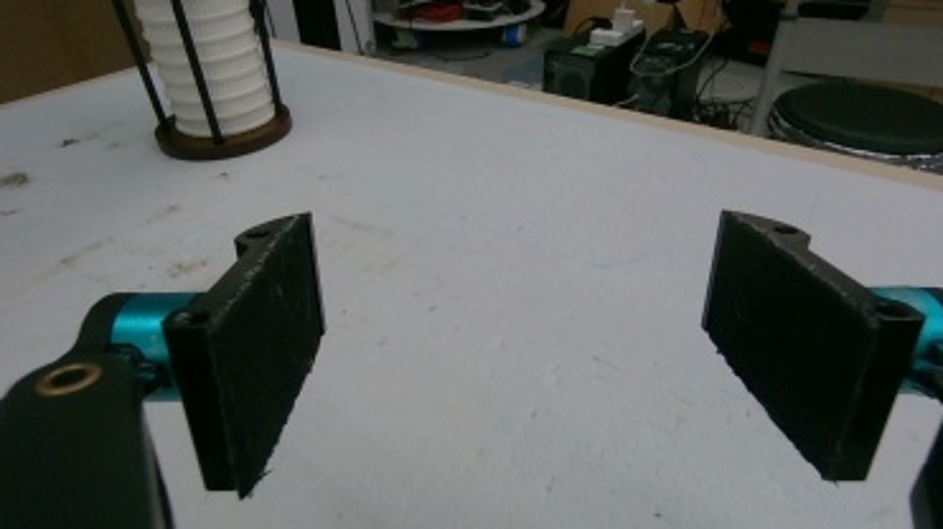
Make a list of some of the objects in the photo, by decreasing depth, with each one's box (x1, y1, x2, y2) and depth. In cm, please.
1. black electronic device: [463, 3, 506, 20], 324.9 cm
2. white round shelf: [374, 0, 544, 48], 320.6 cm
3. white power strip: [590, 20, 643, 46], 176.4 cm
4. black electronic device: [541, 31, 646, 104], 169.6 cm
5. black electronic device: [628, 31, 709, 120], 168.1 cm

